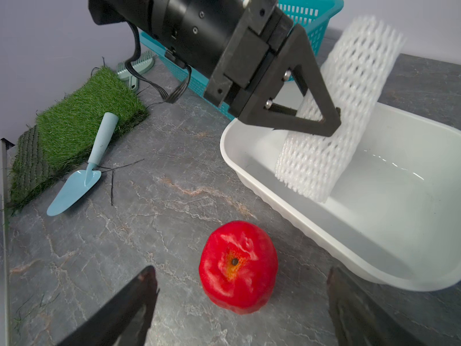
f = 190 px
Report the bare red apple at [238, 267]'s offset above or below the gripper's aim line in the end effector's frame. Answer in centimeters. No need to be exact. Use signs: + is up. -5
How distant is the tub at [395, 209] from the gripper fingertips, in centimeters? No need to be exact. 21
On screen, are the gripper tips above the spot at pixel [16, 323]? yes
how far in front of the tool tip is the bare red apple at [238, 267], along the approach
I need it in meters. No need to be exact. 0.04
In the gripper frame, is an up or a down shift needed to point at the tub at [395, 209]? down
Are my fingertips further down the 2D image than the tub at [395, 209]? yes
